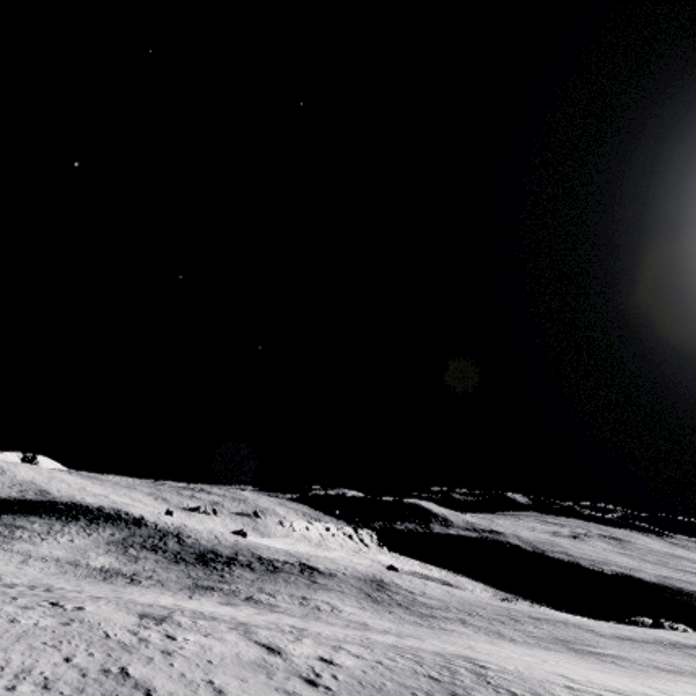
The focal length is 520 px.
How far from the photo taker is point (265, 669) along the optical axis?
1447 centimetres

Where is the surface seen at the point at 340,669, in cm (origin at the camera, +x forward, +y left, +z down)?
(1555, 23, 1057)

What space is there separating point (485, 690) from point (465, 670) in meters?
2.76

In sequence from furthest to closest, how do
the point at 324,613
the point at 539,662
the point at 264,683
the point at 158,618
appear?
1. the point at 324,613
2. the point at 539,662
3. the point at 158,618
4. the point at 264,683

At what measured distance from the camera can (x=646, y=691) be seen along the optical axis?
2087 centimetres

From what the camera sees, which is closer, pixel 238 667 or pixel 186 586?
pixel 238 667

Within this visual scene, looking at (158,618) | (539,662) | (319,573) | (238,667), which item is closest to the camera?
(238,667)

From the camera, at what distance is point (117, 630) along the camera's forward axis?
16679mm

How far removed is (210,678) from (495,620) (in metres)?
43.3

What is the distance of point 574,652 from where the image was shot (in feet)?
118

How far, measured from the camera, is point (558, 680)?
19969mm

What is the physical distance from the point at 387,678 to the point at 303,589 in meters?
39.6

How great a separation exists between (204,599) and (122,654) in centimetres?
2831

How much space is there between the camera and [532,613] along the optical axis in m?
55.2

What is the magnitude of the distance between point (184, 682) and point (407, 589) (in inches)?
2055

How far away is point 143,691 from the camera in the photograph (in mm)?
11627

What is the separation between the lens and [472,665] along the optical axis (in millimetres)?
19990

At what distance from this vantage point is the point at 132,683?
1205cm

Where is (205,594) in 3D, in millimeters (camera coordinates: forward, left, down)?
(43636, 12493, 22253)

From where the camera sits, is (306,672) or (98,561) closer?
(306,672)

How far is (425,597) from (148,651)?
48.2 metres

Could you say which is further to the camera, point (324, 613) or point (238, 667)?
point (324, 613)

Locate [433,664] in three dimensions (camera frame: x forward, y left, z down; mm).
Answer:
(18518, -3321, 12449)
